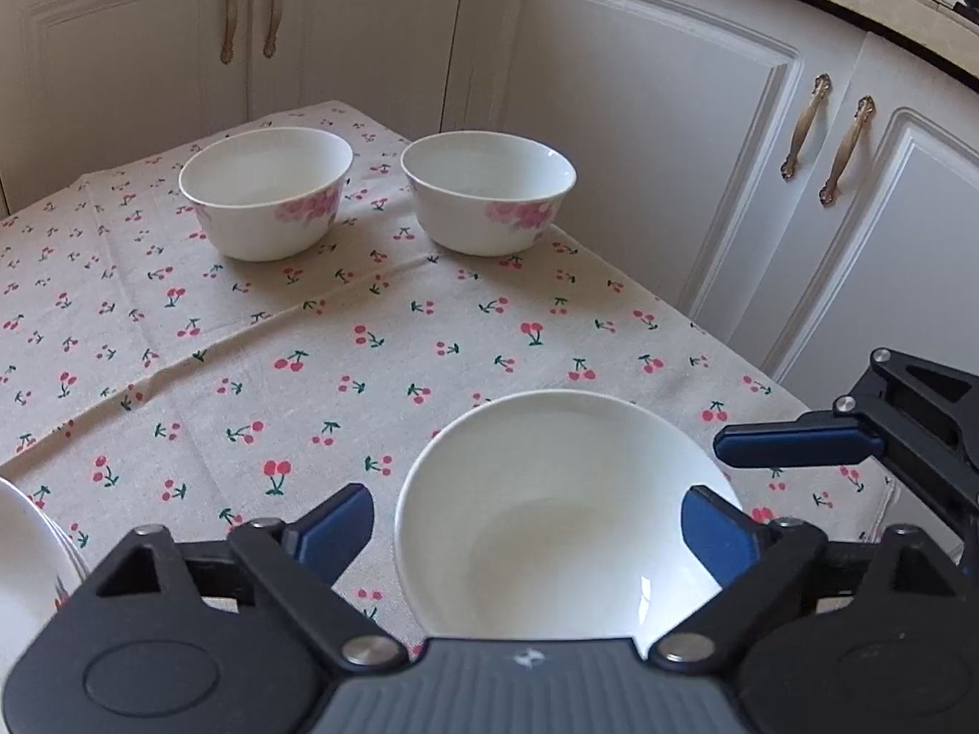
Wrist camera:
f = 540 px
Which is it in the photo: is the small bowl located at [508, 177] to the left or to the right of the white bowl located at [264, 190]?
right
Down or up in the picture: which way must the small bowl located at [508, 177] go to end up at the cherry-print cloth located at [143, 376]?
down
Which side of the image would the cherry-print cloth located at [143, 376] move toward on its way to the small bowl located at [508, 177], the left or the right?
right
